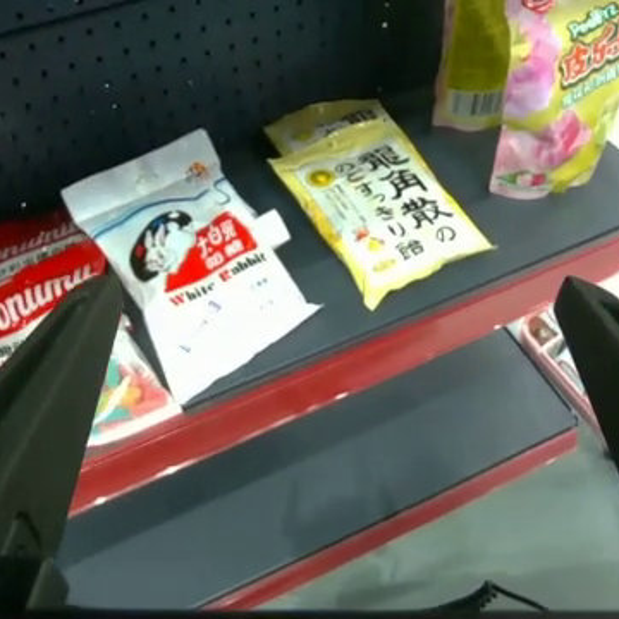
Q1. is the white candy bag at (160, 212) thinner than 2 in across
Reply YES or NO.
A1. NO.

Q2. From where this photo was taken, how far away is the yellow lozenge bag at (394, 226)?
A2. 19.8 in.

